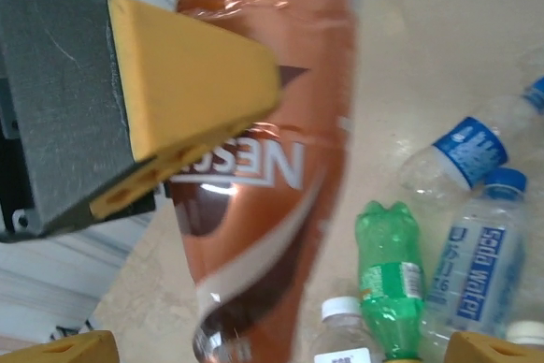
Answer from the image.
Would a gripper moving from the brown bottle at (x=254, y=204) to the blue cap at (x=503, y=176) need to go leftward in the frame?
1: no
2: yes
1: no
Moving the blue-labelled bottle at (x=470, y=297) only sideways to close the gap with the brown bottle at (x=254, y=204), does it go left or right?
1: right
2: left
2: left
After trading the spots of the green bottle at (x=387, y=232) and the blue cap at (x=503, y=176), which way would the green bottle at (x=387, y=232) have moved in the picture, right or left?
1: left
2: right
2: right
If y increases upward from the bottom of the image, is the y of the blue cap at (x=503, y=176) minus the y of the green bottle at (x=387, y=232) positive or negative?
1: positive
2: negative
1: positive
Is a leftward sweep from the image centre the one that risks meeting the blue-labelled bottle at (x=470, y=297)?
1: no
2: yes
1: no
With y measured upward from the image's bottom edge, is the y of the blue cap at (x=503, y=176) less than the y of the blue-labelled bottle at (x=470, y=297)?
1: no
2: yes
1: no
